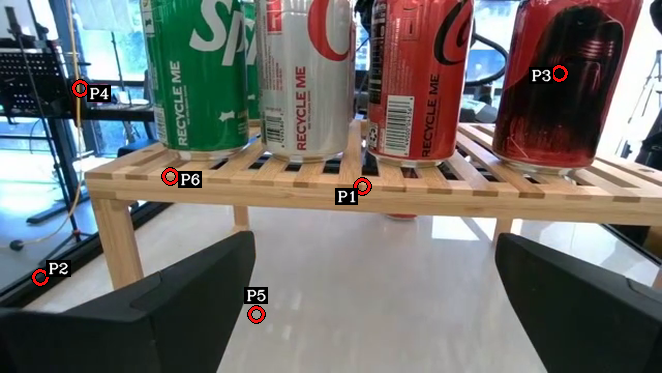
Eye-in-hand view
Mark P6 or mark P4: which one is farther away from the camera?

mark P4

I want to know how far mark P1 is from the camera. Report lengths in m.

0.205 m

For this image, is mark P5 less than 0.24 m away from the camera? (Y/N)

N

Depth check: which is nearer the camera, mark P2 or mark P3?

mark P3

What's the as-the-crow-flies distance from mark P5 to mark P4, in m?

2.516 m

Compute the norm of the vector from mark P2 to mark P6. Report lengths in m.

0.279 m

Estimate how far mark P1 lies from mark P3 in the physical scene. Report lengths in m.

0.141 m

